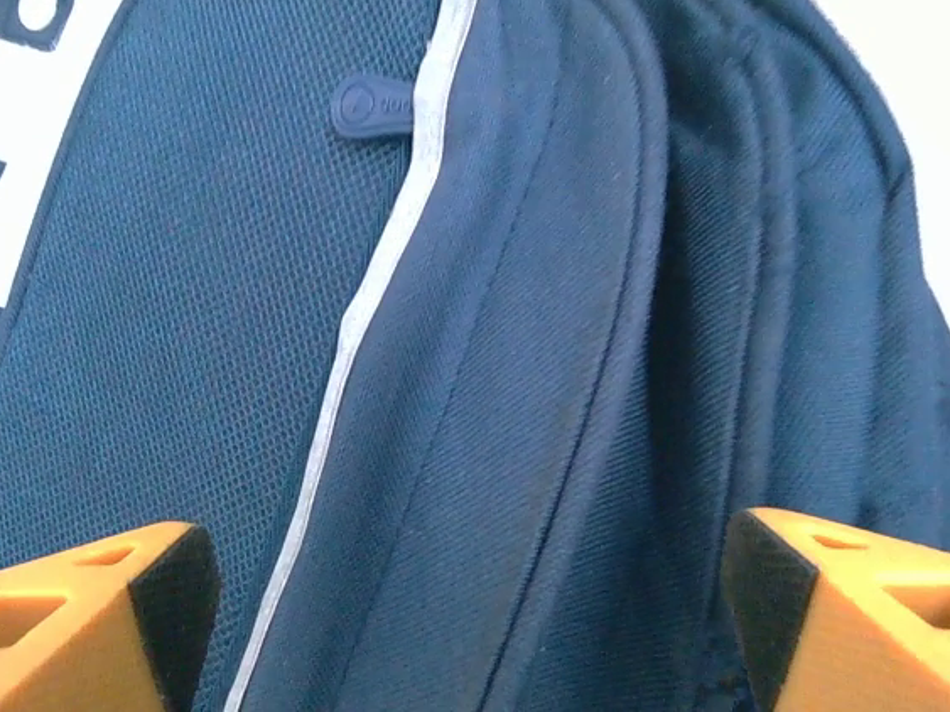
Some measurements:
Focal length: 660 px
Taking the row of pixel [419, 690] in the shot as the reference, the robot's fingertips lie above it.
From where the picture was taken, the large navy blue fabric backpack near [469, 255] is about 123 mm away.
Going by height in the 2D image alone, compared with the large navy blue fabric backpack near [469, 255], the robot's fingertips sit lower.
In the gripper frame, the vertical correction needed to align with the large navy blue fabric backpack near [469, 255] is 26 mm up.
